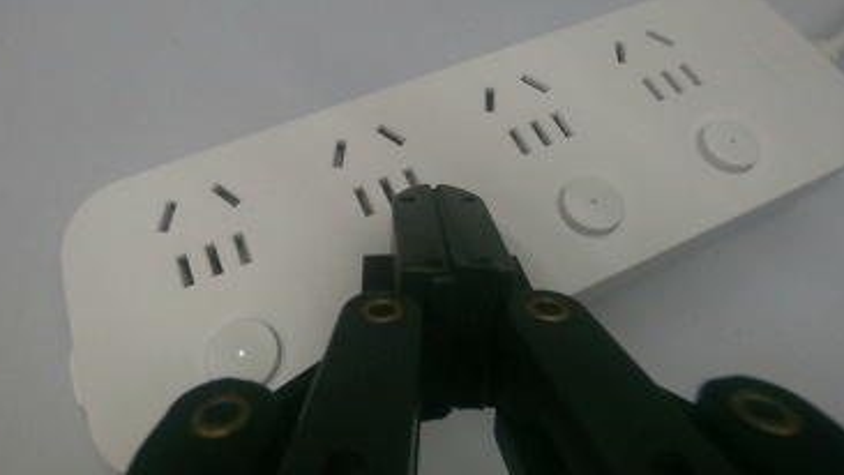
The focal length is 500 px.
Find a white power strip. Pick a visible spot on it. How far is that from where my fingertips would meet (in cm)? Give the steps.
Where the fingertips would meet: at (417, 227), depth ≈ 11.2 cm
White power strip: at (644, 125), depth ≈ 12.8 cm
Forward = object depth − fingertip depth = 12.8 − 11.2 = 1.6 cm
Right of the fingertips ≈ 6.0 cm
Down from the fingertips ≈ -2.5 cm
Distance = √(forward² + right² + down²) = √(1.6² + 6.0² + (-2.5)²) = 6.7 cm
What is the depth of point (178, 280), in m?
0.11
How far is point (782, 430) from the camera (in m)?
0.05
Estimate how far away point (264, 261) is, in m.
0.11
